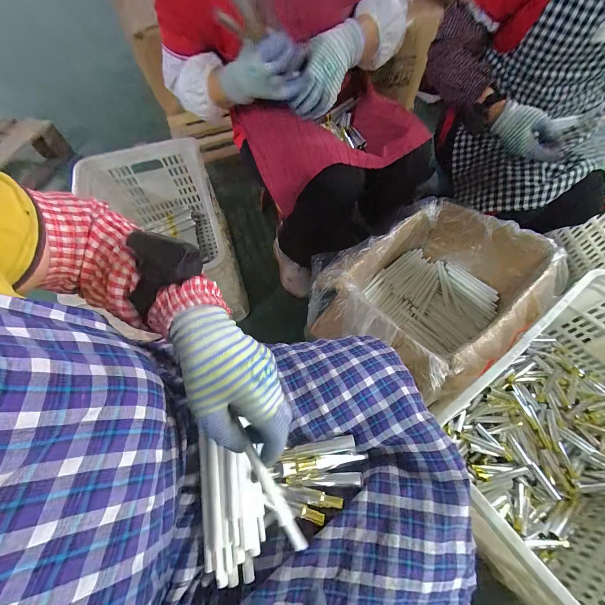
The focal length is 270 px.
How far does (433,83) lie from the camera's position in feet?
3.363

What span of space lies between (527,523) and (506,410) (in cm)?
20.7

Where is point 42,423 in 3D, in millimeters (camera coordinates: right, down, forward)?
(-146, 68, 152)

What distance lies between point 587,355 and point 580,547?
15.52 inches

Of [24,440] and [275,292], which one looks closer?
[24,440]

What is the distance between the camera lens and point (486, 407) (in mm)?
618

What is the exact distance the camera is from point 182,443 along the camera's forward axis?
0.930ft

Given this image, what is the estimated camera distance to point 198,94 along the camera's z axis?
56.9 centimetres

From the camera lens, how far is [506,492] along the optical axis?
21.56 inches

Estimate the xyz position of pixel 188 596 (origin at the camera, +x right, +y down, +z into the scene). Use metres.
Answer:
(-0.103, 0.266, 0.245)

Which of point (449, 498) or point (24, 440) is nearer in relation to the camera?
point (24, 440)

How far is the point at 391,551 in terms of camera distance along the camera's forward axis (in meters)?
0.244

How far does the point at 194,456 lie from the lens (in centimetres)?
29.1

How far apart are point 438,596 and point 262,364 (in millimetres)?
258

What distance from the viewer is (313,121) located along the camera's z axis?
60.7cm

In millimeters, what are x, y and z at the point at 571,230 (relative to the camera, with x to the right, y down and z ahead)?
(762, -205, 768)

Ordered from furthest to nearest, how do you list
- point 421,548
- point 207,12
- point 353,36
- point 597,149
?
point 597,149 → point 353,36 → point 207,12 → point 421,548

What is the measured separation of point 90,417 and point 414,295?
75.5 centimetres

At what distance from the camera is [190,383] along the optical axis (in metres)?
0.229

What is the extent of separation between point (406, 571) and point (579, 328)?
700 millimetres

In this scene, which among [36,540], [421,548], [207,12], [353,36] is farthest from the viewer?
[353,36]

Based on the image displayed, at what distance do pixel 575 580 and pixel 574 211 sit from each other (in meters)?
0.705

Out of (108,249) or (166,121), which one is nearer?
(108,249)
